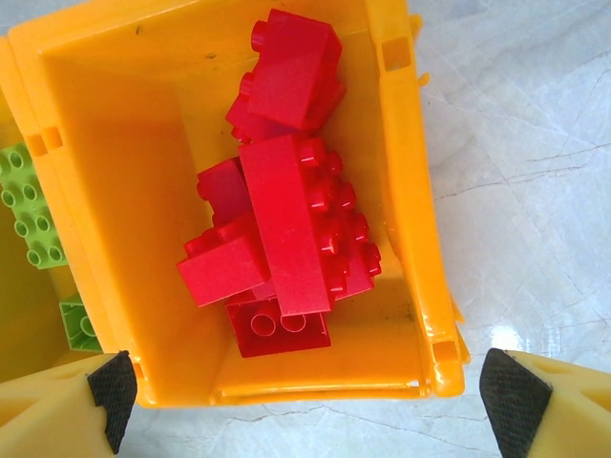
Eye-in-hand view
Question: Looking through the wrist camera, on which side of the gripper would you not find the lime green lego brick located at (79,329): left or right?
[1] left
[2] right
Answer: [2]

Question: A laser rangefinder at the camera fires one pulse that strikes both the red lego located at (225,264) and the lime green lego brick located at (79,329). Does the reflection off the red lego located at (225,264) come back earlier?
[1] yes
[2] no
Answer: [1]

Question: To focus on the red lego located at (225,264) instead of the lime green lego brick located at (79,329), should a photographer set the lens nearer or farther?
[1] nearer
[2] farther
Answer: [1]

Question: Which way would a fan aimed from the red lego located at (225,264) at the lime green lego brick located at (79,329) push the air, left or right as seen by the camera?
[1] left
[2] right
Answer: [1]

